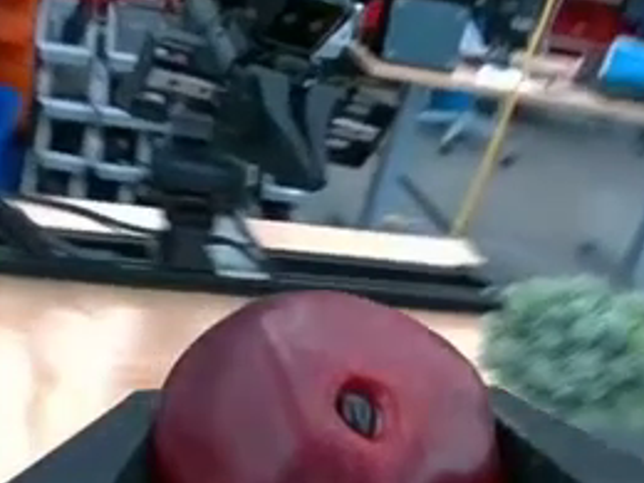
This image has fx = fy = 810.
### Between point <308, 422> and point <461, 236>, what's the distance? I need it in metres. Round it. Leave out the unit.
3.4

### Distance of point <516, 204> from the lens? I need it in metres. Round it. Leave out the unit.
4.0

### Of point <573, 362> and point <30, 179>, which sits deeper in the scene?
point <30, 179>

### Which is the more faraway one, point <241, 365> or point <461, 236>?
point <461, 236>

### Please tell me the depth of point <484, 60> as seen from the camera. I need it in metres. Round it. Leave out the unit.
2.7

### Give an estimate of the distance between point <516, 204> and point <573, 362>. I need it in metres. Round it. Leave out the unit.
3.5

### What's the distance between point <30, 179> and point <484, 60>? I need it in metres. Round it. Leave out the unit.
1.5

